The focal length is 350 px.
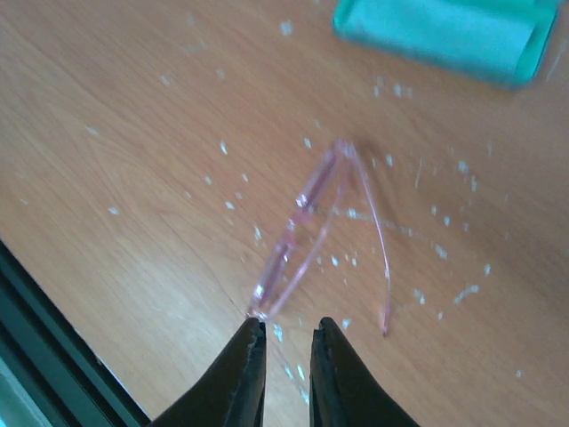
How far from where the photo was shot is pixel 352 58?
0.294 m

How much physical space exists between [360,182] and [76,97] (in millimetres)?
279

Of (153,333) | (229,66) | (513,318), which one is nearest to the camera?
(513,318)

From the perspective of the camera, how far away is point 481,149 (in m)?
0.268

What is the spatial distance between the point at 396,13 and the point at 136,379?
37.3 centimetres

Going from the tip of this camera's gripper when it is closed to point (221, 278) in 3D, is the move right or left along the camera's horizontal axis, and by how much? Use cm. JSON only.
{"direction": "left", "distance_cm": 5.3}

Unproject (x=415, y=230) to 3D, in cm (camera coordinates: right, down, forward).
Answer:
(10.1, 1.5, 26.8)

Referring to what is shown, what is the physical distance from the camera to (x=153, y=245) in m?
0.299

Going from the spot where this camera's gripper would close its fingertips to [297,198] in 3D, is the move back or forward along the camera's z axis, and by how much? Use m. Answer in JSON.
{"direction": "forward", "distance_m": 0.190}

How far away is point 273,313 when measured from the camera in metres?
0.276

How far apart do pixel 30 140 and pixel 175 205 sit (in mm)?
167

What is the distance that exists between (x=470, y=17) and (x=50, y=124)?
15.21 inches

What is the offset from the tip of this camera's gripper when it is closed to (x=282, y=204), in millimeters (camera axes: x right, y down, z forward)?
(-3, -39, 191)

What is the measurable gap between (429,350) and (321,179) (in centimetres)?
15.3

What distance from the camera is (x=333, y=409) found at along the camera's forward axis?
56 millimetres

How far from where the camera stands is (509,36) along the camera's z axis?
0.268 meters

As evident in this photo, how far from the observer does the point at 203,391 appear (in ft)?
0.183

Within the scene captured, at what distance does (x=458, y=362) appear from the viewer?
251mm

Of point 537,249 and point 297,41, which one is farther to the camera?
point 297,41

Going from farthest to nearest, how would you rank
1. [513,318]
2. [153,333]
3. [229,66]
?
[229,66] → [153,333] → [513,318]

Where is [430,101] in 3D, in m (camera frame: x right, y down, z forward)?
(0.118, -0.089, 0.279)

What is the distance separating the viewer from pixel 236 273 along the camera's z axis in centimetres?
28.5

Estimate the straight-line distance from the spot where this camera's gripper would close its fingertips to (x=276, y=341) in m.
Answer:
0.190

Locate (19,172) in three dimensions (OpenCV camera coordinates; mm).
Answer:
(-254, -38, 330)

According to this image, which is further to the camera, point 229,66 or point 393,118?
point 229,66

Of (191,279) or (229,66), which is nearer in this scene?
(191,279)

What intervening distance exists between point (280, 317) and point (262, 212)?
8.5 centimetres
